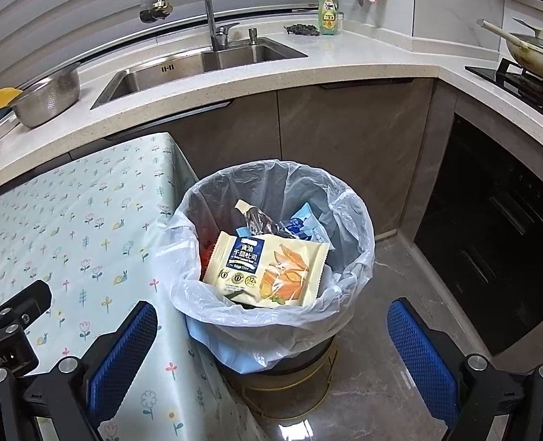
Question: need distance the floor near [368, 412] to the bin near [275, 246]
I need it in m. Reply in plain English.
Answer: The distance of the floor near [368, 412] from the bin near [275, 246] is about 0.773 m.

Question: how far away is the spot at [159, 344] from the spot at [409, 385]
I need it in m. Reply in plain English.
Answer: Measured in 3D, the distance from the spot at [409, 385] to the spot at [159, 344] is 0.911 m.

Question: I need the actual distance from the spot at [335, 175] to the spot at [233, 424], not the on-screen one. I need it in m. Reply in plain English.
Answer: The Euclidean distance from the spot at [335, 175] to the spot at [233, 424] measures 0.727 m.

Question: Estimate the real-world distance between the spot at [259, 95] and the spot at [387, 185]. I need it in m. Reply in plain English.
Answer: Measured in 3D, the distance from the spot at [259, 95] to the spot at [387, 185] is 0.587 m.

Question: I'd like the distance from the camera to the spot at [159, 344]. I need it in m. Reply in plain English.
Answer: In this image, the depth of the spot at [159, 344] is roughly 0.240 m.

Question: Which is further off, the floor near [368, 412] or the spot at [233, 424]? Reply in plain English.
Answer: Between the floor near [368, 412] and the spot at [233, 424], the one lying at greater depth is the floor near [368, 412].

